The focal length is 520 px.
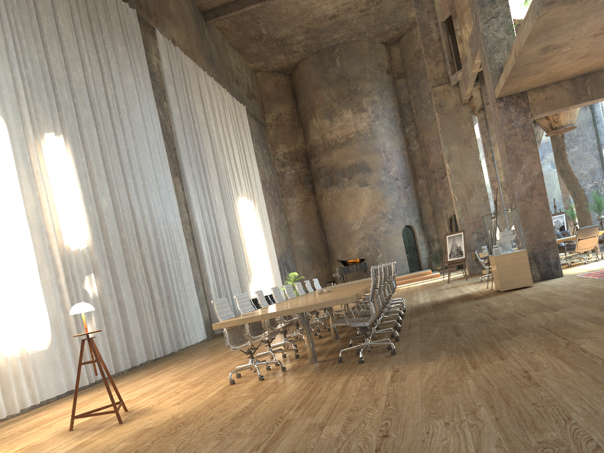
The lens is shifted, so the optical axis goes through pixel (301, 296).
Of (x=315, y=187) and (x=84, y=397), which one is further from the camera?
(x=315, y=187)

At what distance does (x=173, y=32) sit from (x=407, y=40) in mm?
13214

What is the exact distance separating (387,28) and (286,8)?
5.90 m

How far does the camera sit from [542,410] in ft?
9.79

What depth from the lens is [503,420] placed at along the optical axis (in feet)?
9.71

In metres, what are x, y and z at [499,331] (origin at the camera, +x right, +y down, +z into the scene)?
(2.24, 0.39, 5.88)

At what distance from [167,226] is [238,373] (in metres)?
6.72

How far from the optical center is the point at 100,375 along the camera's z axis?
9041 mm

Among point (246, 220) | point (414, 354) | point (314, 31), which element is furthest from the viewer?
point (314, 31)

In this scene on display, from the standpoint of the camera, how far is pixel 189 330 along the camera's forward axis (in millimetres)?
12587

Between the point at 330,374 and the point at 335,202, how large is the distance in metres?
20.6

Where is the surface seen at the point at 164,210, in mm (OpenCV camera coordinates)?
(-3325, -2078, 12567)

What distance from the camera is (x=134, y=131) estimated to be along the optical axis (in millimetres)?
11821

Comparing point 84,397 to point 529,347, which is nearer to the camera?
point 529,347

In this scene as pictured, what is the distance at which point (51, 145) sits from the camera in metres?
8.96

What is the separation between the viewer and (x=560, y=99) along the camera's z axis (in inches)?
408

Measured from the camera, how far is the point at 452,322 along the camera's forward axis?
7.34 m

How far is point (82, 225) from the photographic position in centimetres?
925

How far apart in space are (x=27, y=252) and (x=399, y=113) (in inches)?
845

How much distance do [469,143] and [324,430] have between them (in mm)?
16034

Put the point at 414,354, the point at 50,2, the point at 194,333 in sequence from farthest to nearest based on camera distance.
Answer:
1. the point at 194,333
2. the point at 50,2
3. the point at 414,354

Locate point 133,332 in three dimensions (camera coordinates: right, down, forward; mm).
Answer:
(-3293, 709, 10101)
